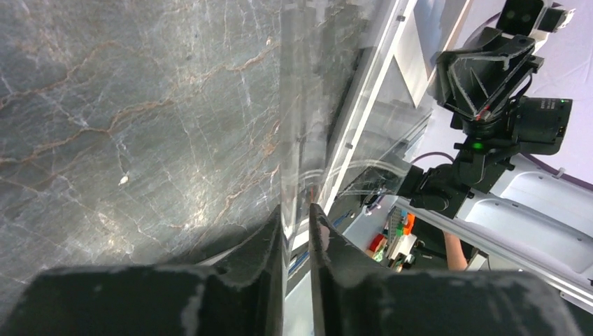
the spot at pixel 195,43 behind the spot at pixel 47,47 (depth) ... 4.2 cm
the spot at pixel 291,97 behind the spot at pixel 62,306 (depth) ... 18.4 cm
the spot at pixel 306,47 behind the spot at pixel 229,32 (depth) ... 5.8 cm
